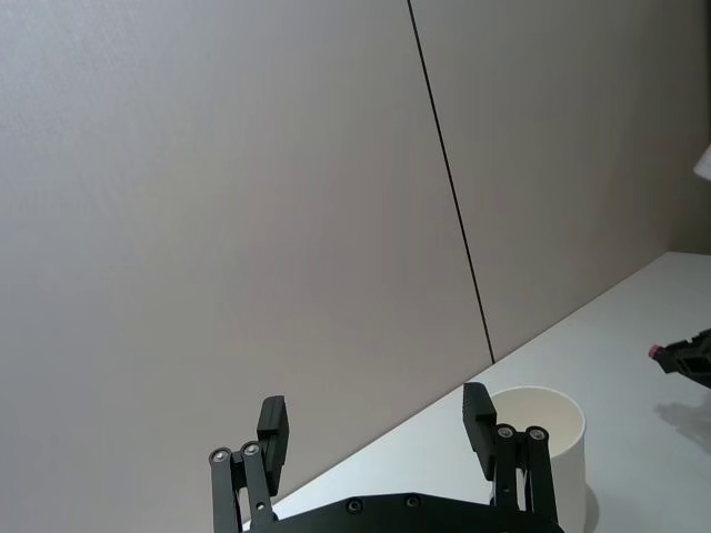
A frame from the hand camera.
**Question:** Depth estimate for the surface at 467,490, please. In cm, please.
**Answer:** Roughly 43.7 cm from the viewpoint.

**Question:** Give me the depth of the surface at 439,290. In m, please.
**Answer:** Around 0.589 m.

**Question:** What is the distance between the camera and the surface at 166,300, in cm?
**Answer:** Roughly 43.3 cm.

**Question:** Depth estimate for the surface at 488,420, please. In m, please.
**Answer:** It's roughly 0.160 m from the lens.

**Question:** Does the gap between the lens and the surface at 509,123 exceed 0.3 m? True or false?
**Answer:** True.

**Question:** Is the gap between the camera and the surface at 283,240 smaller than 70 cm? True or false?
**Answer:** True.

